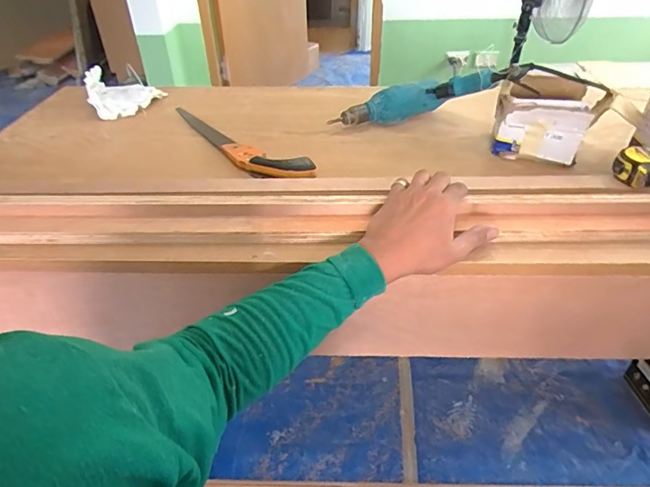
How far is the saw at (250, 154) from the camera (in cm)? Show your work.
Endpoints: (176, 110), (316, 165)
True size ≈ 25.3 cm
Size in pixels = sqrt((316 - 176)^2 + (165 - 110)^2) = 150 px
Focal length ≈ 440 px
Distance = focal length * true size / size in pixels = 440 * 25.3 / 150 = 74.2 cm
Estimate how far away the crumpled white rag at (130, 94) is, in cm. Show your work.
Endpoints: (89, 68), (164, 97)
True size ≈ 16.5 cm
Size in pixels = sqrt((164 - 89)^2 + (97 - 68)^2) = 80 px
Distance = focal length * true size / size in pixels = 440 * 16.5 / 80 = 90.8 cm
